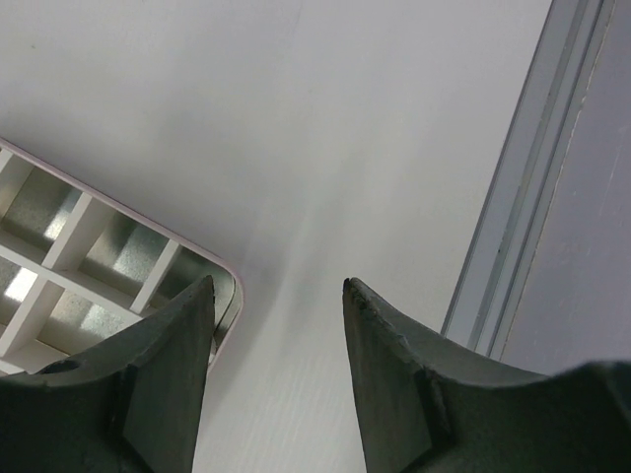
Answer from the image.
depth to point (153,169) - 25 cm
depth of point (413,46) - 30 cm
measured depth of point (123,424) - 6 cm
